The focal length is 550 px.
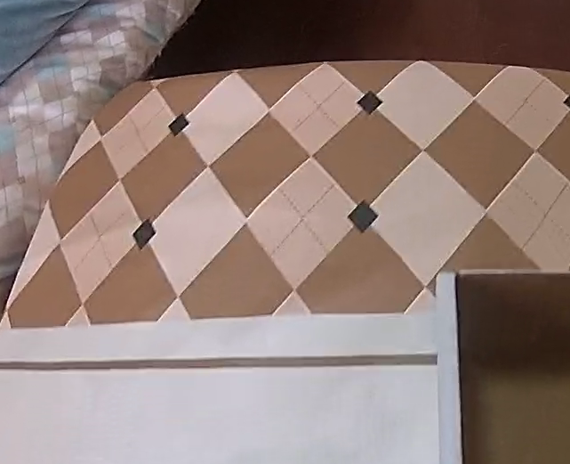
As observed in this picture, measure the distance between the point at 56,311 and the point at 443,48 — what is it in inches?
38.18

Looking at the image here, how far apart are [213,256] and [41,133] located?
0.729 ft

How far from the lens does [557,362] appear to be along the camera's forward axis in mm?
204

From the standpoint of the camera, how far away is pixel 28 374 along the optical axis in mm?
275

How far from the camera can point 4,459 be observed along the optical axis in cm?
25.1

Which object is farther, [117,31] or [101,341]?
[117,31]

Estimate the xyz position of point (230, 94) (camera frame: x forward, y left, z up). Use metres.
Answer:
(0.357, 0.038, 0.092)

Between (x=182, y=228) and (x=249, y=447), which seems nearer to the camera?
(x=249, y=447)

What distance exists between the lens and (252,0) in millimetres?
1313

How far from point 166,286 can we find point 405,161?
14.2 centimetres

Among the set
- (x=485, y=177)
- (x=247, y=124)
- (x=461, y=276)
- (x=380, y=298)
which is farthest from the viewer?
(x=247, y=124)

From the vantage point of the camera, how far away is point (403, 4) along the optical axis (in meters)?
1.169

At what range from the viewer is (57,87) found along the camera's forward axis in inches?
16.66

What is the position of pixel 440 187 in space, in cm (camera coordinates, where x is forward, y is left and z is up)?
(27.4, -7.9, 2.5)

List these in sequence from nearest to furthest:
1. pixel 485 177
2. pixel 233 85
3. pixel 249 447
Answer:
1. pixel 249 447
2. pixel 485 177
3. pixel 233 85

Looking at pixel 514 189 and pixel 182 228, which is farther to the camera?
pixel 182 228

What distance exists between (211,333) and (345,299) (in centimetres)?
6.6

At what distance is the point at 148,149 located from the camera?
1.141ft

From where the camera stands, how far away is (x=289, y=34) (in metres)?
1.181

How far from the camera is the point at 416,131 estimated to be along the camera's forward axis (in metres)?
0.301

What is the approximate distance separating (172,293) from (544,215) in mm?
193

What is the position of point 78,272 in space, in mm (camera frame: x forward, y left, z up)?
(305, 121, -18)

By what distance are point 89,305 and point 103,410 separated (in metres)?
0.063
